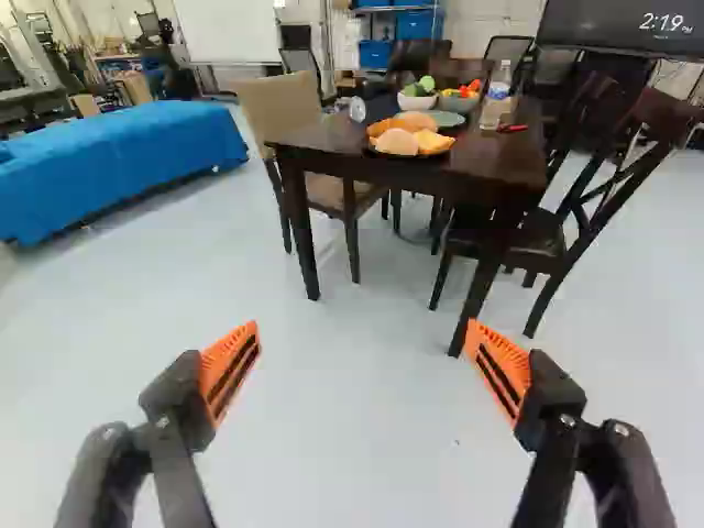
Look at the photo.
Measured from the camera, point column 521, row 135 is 808 mm away.
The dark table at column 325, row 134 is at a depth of 821 mm.
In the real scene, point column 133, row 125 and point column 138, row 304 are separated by 1311 mm, point to point.
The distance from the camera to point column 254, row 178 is 2299 mm.
